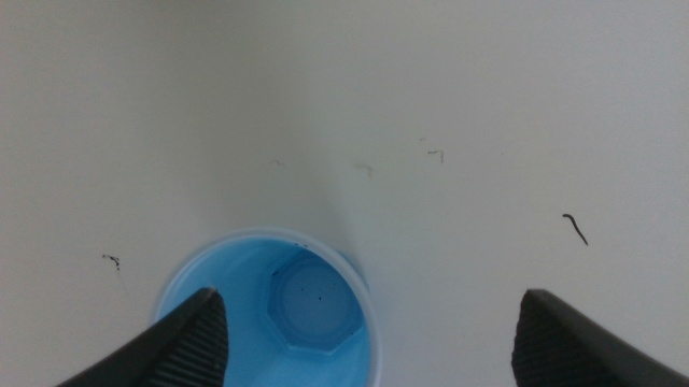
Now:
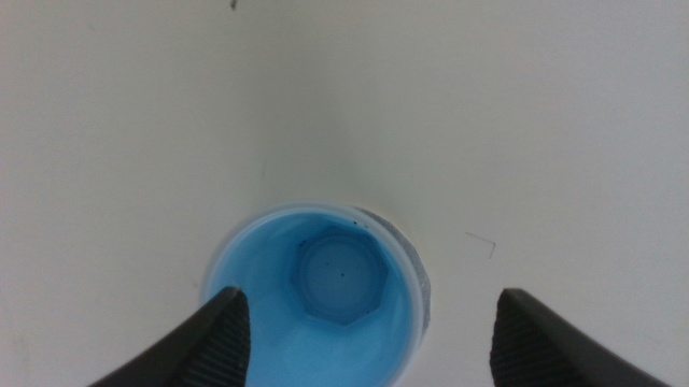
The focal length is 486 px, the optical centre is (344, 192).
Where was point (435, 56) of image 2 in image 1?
out of view
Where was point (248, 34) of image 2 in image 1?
out of view
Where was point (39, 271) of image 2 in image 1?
out of view
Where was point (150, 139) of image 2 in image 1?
out of view
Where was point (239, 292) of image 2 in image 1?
on the gripper
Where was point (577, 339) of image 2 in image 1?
on the gripper
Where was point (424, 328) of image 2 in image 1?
out of view
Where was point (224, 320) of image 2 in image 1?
on the gripper
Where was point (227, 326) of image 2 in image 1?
on the gripper
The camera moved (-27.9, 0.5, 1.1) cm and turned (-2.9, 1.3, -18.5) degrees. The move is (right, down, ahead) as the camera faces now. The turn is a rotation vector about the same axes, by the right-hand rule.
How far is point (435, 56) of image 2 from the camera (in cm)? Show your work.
Same point in image 1: out of view, so can't triangulate
Estimated depth ≈ 22.0 cm
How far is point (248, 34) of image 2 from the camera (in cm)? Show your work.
Same point in image 1: out of view, so can't triangulate
Estimated depth ≈ 23.3 cm
